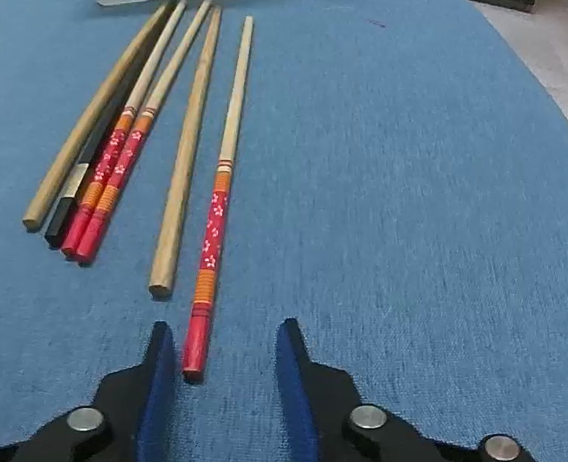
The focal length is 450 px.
range to the blue tablecloth at (407, 195) (mm)	168
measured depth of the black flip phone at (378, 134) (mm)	Not in this picture.
